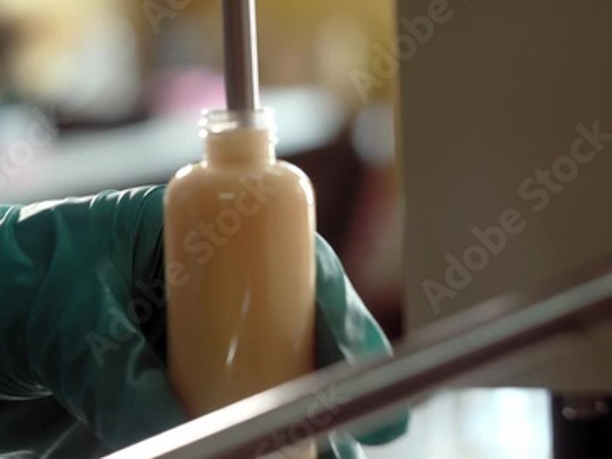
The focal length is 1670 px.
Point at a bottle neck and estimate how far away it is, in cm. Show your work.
Pixel: (239, 147)
Edges: (207, 147), (274, 146)
Size in pixels = sqrt((274 - 207)^2 + (147 - 146)^2) = 67 px
True size: about 1.9 cm
Depth = focal length * true size / size in pixels = 1670 * 1.9 / 67 = 47.4 cm
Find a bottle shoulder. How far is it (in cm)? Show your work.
Pixel: (241, 178)
Edges: (172, 178), (308, 178)
Size in pixels = 308 - 172 = 136 px
True size: about 3.9 cm
Depth = focal length * true size / size in pixels = 1670 * 3.9 / 136 = 47.9 cm
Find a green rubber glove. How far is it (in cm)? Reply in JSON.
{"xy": [58, 329], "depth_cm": 56.0}
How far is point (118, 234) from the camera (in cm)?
56.5
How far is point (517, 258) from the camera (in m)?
0.584
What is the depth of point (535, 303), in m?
0.377
